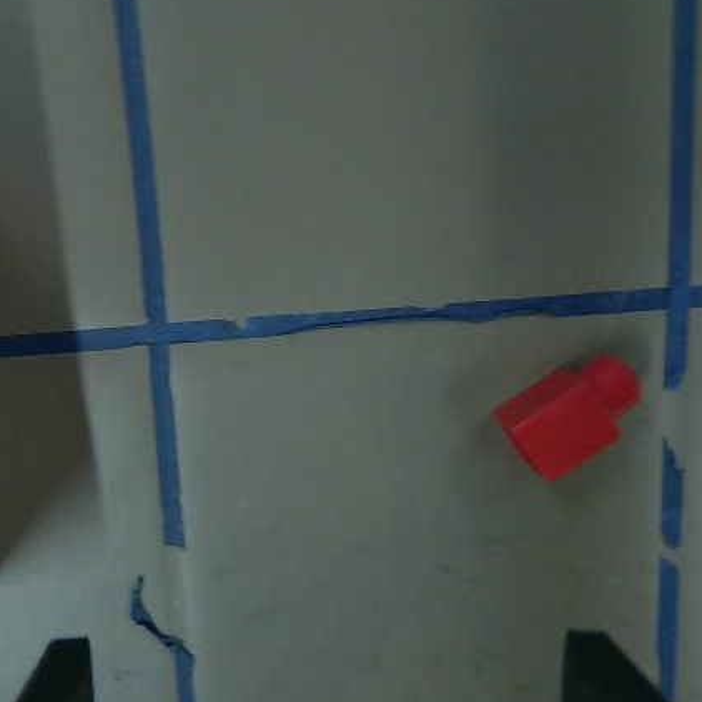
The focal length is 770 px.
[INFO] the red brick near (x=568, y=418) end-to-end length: 59 millimetres
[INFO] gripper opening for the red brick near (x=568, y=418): 40 millimetres
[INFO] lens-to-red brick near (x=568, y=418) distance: 327 millimetres
